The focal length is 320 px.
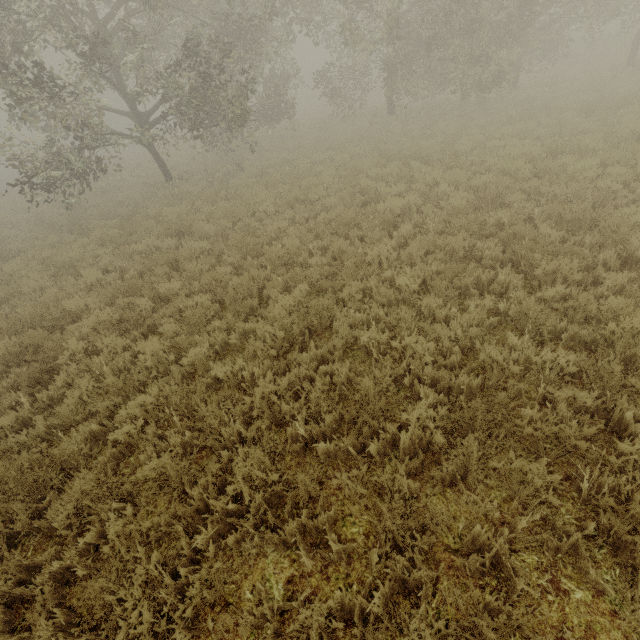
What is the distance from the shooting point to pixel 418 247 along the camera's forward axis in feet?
21.4

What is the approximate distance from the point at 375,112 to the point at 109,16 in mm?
15572

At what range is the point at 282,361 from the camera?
4.51 metres

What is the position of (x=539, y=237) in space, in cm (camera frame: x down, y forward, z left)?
(-149, 579, -397)

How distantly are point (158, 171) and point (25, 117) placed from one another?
41.7ft

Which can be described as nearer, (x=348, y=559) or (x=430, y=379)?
(x=348, y=559)

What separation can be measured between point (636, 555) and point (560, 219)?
19.8 ft

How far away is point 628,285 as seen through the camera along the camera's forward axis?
15.7ft

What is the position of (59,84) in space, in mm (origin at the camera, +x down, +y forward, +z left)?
(-7451, 10125, 8242)

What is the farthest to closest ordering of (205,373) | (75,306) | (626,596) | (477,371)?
(75,306), (205,373), (477,371), (626,596)

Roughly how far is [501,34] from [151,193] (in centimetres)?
1762

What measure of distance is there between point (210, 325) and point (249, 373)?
1.64m

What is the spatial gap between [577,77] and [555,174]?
55.3ft

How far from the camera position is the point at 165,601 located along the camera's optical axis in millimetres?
2646

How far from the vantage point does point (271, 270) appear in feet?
23.8

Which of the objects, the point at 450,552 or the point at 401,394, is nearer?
the point at 450,552

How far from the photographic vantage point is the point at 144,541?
3271 mm

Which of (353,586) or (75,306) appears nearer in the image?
(353,586)

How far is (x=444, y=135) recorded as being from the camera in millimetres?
13242

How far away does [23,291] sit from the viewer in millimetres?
8219

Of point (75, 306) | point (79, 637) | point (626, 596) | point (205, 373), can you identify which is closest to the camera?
point (626, 596)

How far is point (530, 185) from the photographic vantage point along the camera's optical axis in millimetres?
7973

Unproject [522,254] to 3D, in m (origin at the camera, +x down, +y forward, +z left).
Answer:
(-1.10, 5.38, -3.41)
